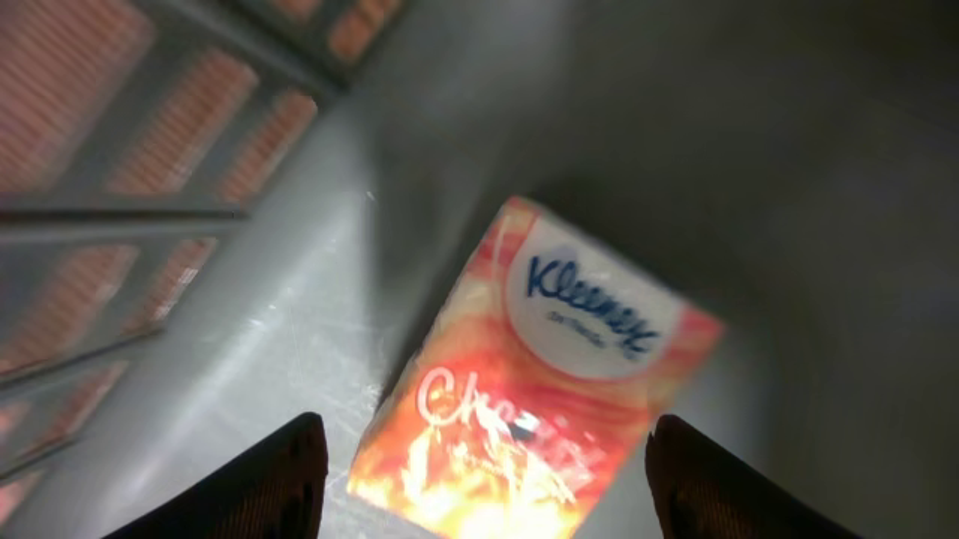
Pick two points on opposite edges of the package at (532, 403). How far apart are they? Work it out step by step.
Physical size ≈ 4.8 cm
Endpoints: (428, 339), (624, 461)
Size in pixels = √((624 - 428)² + (461 - 339)²) = 231 px
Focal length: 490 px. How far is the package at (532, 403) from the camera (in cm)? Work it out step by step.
Depth = focal length × physical size / size in pixels = 490 × 4.8 / 231 = 10.2 cm
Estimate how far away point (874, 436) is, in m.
0.13
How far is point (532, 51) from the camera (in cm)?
11.5
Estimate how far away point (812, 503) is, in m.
0.14
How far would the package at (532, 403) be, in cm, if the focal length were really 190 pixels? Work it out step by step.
Depth = focal length × physical size / size in pixels = 190 × 4.8 / 231 = 3.9 cm
